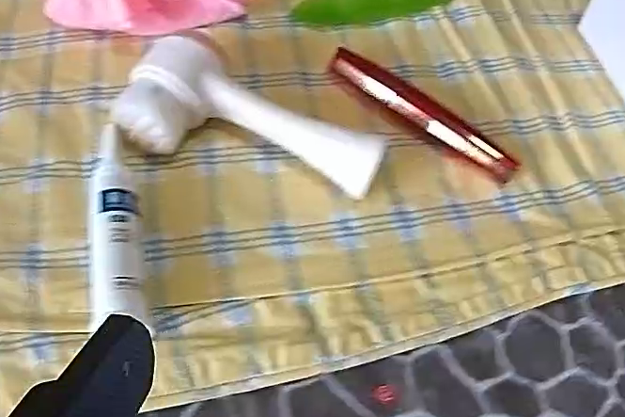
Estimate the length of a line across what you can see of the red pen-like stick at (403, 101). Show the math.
Actual size: about 11.2 cm
Edges: (334, 55), (511, 175)
Size in the image = sqrt((511 - 334)^2 + (175 - 55)^2) = 214 px
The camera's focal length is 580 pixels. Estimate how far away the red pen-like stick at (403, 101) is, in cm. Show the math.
Depth = focal length * actual size / size in the image = 580 * 11.2 / 214 = 30.4 cm
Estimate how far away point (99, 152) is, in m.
0.253
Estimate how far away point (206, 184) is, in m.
0.258
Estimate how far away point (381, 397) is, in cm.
22.3
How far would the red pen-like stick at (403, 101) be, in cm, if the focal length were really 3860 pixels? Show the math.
Depth = focal length * actual size / size in the image = 3860 * 11.2 / 214 = 202.0 cm
